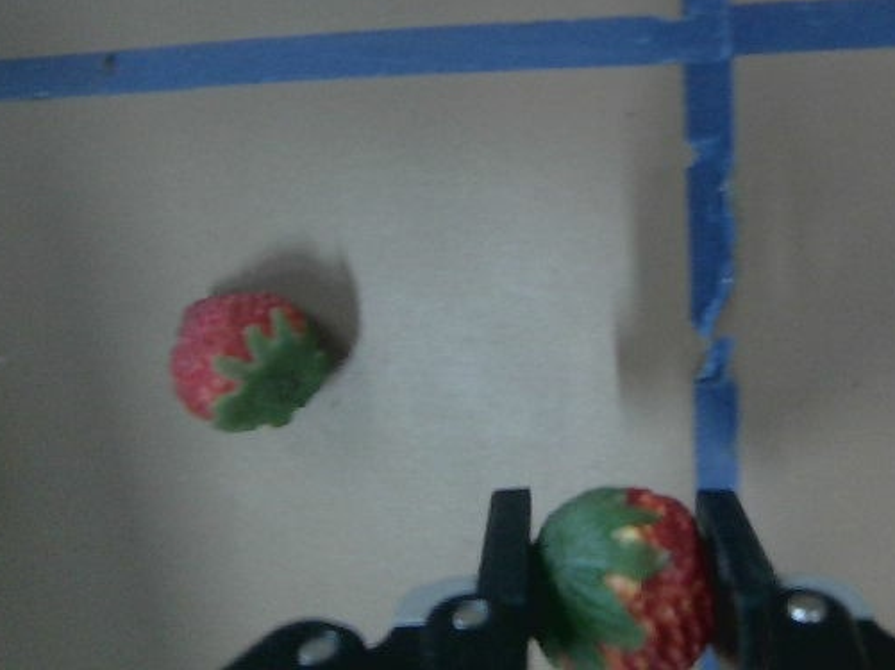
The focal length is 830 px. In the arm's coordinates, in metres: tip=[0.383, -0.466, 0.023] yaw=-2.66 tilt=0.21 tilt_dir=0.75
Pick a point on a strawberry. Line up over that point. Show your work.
Strawberry: at (622, 581)
Where the gripper would land: (613, 542)
Offset right in the picture ≈ 0.006 m
Offset up in the picture ≈ 0.014 m, after correcting for the viewing angle (in raw pixels, the point is below the landing spot)
Picture right, in the arm's axes = (cos(yaw), sin(yaw)) = (cos(-2.66), sin(-2.66)) = (-0.886, -0.463)
Picture up, in the arm's axes = (-sin(yaw), cos(yaw)) = (0.463, -0.886)
Move = offset right * picture right + offset up * picture up = 0.006 * (-0.886, -0.463) + 0.014 * (0.463, -0.886) = (0.001, -0.015) m
Target = tip + move = (0.383, -0.466) + (0.001, -0.015) = (0.384, -0.481) m
Length of the move = sqrt(0.001^2 + (-0.015)^2) = 0.015 m
Lined up before moving (within 0.02 m)? 0.015 < 0.02, so yes
